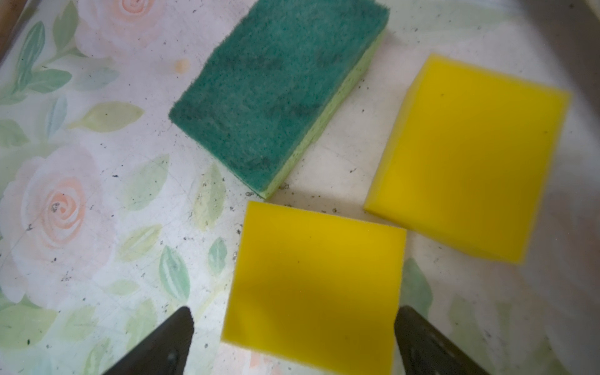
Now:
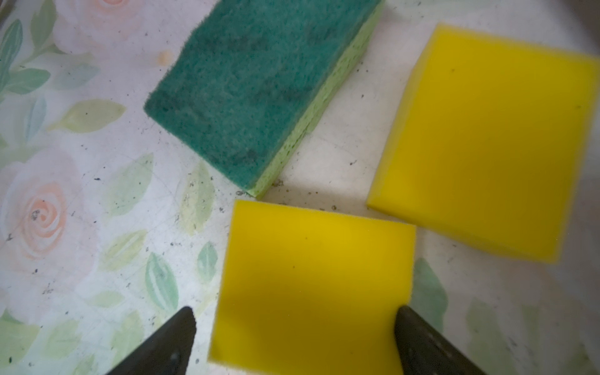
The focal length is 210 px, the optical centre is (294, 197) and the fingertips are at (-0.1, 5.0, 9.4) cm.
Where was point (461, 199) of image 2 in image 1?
[446, 207]
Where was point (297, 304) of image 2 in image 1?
[302, 295]
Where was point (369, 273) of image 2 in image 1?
[365, 269]
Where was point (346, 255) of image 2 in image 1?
[345, 253]
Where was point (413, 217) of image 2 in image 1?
[405, 221]
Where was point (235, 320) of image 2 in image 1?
[247, 307]
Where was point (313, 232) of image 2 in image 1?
[316, 231]
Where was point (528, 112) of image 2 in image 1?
[504, 135]
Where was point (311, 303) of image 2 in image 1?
[314, 295]
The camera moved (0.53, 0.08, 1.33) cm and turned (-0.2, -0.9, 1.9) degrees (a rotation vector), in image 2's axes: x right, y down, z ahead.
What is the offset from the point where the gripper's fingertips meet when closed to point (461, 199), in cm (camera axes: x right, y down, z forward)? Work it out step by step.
In image 1: (446, 207)
Lens distortion: small
Without the rotation = (446, 207) rotated by (0.2, 0.9, -1.9) degrees = (451, 201)
Parallax in x = 451 − 461 = -10 px
Pixels from centre = 451 − 294 = 157 px
Depth = (focal length × move right − pixels from centre × move ahead) / parallax = (210 × 0.53 − 157 × 1.33) / (-10) = (111.3 − 208.81) / (-10) = -97.51 / (-10) = 9.8 cm
Right of the camera = (x − centre x) × depth / focal length = (461 − 294) × 9.8 / 210 = 7.8 cm
Down from the camera = (y − centre y) × depth / focal length = (199 − 197) × 9.8 / 210 = 0.1 cm
Offset = (right, down, depth) − fingertips = (7.8, 0.1, 9.8) − (-0.1, 5.0, 9.4) = (7.9, -4.9, 0.4) cm
Between the fingers? no
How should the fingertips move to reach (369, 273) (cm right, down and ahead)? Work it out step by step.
In image 1: (365, 269)
Lens distortion: small
Without the rotation = (365, 269) rotated by (0.2, 0.9, -1.9) degrees = (371, 266)
Parallax in y = 266 − 273 = -7 px, too small to triangulate
Depth ≈ 9.4 cm
Right of the camera ≈ 3.4 cm
Down from the camera ≈ 3.2 cm
Offset = (right, down, depth) − fingertips = (3.4, 3.2, 9.4) − (-0.1, 5.0, 9.4) = (3.5, -1.8, 0.0) cm
Between the fingers? maybe
